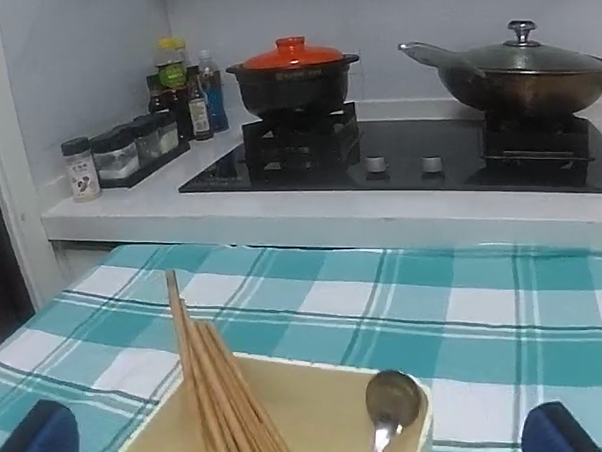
The breadth of the red-lidded pot is about 8in.
Along the camera's viewing axis, the red-lidded pot is 36in out.
